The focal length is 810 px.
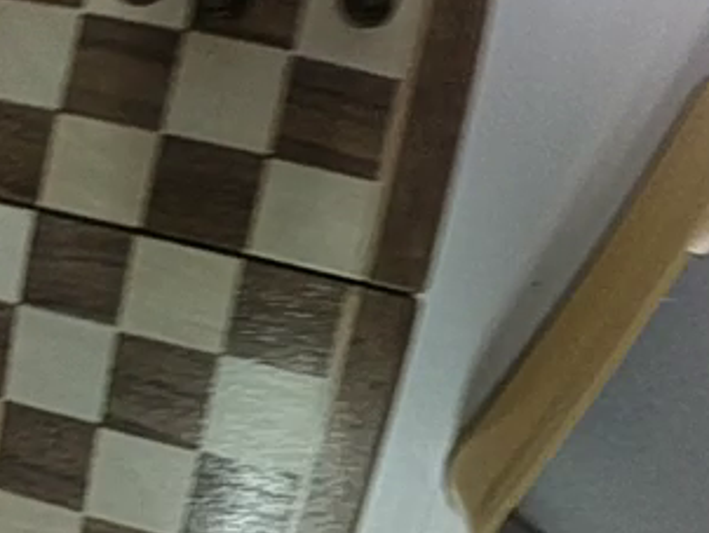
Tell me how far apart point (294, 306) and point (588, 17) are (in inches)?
5.26

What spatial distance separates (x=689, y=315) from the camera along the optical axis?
26.2 centimetres

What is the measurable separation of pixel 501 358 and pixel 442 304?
26mm

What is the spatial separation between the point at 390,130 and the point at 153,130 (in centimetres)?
6.6

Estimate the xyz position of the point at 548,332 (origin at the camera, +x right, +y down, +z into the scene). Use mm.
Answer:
(62, 20, 254)

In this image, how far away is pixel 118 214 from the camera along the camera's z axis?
0.219 m

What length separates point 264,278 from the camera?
0.737ft

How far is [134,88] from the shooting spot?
21.6 centimetres

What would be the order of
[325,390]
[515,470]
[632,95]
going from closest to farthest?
[515,470] < [325,390] < [632,95]

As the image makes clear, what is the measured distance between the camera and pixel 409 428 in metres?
0.258

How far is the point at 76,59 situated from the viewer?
0.214 m

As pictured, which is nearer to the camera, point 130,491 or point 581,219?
point 130,491

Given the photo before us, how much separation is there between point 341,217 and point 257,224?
0.024 meters

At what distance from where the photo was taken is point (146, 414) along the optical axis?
22.6 centimetres

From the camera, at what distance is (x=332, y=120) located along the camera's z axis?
0.728ft

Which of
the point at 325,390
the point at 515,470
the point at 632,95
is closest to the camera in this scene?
the point at 515,470

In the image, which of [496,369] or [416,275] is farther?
[496,369]

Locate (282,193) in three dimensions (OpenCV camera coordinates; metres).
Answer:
(-0.020, -0.020, 0.223)

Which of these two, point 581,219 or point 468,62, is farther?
point 581,219

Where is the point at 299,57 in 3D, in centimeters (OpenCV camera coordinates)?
(-1.4, -5.8, 21.9)

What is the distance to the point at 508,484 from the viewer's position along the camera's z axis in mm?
206

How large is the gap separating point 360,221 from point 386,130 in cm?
2.7

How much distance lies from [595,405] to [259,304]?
119 millimetres
